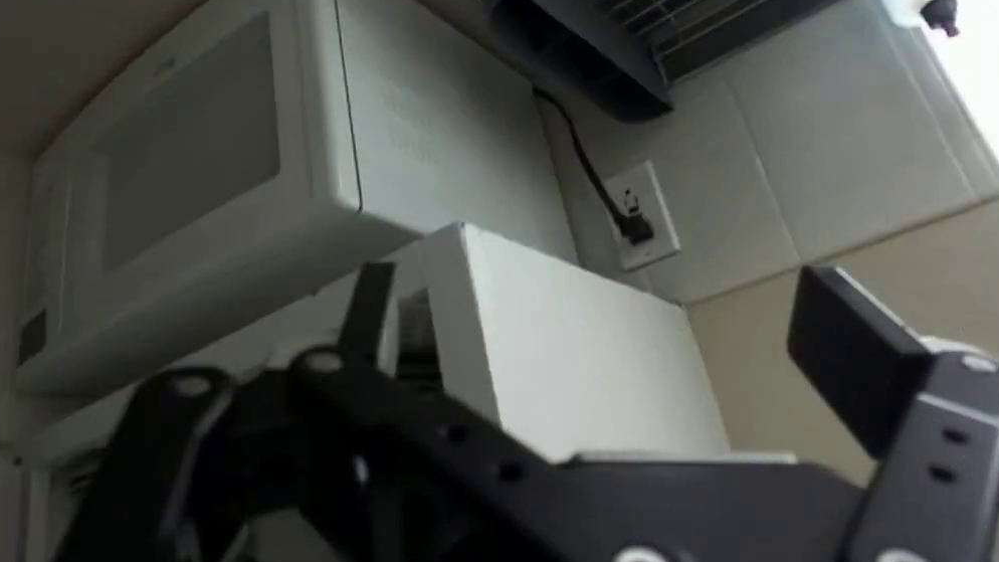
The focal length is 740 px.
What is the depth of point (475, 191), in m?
0.724
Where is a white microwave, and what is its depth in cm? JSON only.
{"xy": [314, 129], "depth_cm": 58.7}
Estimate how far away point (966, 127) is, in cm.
64.9
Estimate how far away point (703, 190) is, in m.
0.792
